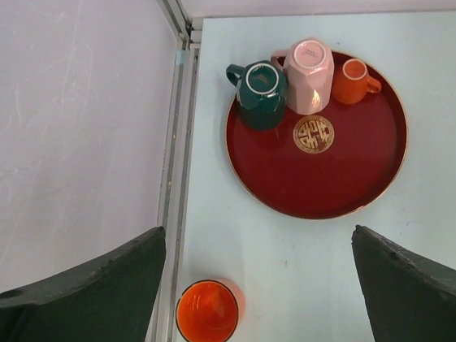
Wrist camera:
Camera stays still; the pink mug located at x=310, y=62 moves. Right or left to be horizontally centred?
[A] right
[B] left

B

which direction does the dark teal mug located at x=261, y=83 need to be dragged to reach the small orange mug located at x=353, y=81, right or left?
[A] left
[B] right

B

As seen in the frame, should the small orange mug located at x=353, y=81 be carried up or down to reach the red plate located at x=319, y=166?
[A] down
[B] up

A

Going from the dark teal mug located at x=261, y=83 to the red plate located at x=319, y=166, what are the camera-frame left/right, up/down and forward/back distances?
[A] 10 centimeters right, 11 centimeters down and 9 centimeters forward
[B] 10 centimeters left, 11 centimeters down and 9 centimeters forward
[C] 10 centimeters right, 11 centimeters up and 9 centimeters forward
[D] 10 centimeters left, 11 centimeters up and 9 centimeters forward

A

